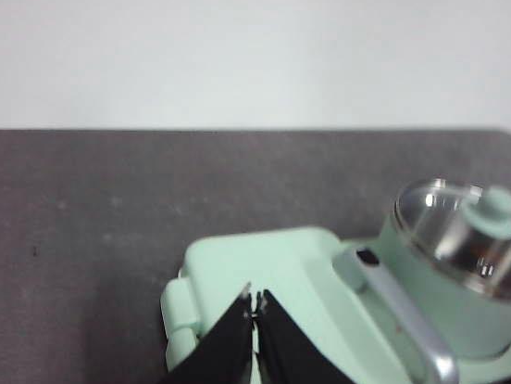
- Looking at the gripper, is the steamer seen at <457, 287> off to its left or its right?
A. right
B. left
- A.
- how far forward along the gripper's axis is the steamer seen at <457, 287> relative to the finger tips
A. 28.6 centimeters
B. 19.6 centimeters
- B.
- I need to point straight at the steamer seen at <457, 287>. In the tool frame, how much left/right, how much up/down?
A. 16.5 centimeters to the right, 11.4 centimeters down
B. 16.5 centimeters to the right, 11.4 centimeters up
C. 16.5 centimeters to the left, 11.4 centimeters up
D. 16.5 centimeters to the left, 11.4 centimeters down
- A.
